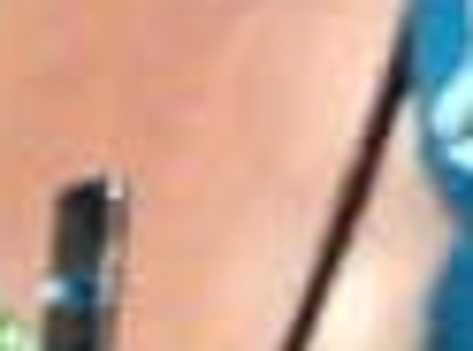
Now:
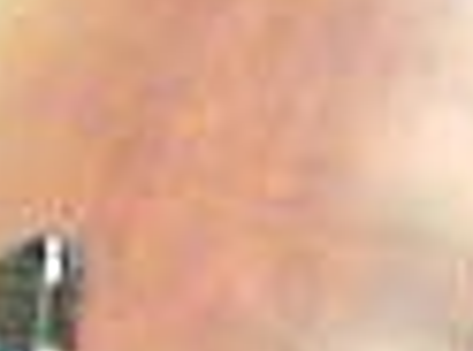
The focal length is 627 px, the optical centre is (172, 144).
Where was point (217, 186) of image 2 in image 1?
[205, 154]
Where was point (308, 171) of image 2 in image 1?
[254, 155]
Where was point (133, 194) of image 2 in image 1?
[153, 150]
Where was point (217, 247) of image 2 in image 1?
[205, 188]
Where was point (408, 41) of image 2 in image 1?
[307, 98]
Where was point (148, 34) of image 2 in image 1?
[159, 45]
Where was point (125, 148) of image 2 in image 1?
[146, 120]
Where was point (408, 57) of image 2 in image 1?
[306, 106]
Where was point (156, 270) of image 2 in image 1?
[169, 197]
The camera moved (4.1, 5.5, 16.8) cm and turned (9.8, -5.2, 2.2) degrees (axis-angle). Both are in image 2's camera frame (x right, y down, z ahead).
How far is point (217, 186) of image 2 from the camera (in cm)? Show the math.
In image 1: (205, 154)
Lens distortion: small
Without the rotation = (205, 154) rotated by (-9.8, 5.2, -2.2) degrees = (266, 261)
Shift in y = 261 - 186 = 75 px
Pixels from centre = 261 - 144 = 117 px
Depth = (focal length * move down - pixels from centre * move ahead) / shift = (627 * 5.5 - 117 * 16.8) / 75 = (3448.5 - 1965.6) / 75 = 1482.9 / 75 = 19.8 cm
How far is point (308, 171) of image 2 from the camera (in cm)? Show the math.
In image 1: (254, 155)
Lens distortion: small
Without the rotation = (254, 155) rotated by (-9.8, 5.2, -2.2) degrees = (317, 260)
Shift in y = 260 - 171 = 89 px
Pixels from centre = 260 - 144 = 116 px
Depth = (focal length * move down - pixels from centre * move ahead) / shift = (627 * 5.5 - 116 * 16.8) / 89 = (3448.5 - 1948.8) / 89 = 1499.7 / 89 = 16.9 cm
